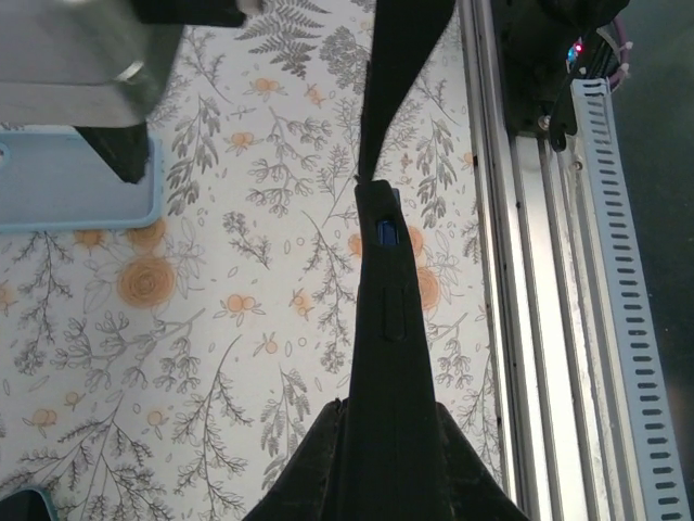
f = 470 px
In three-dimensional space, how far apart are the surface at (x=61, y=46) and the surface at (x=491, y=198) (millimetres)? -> 386
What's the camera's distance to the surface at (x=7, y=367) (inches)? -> 12.6
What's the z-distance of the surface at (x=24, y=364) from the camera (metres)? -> 0.323
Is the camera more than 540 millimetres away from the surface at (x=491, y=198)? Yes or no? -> No.
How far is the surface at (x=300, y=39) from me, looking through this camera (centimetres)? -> 43.2
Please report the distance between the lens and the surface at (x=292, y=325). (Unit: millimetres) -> 355
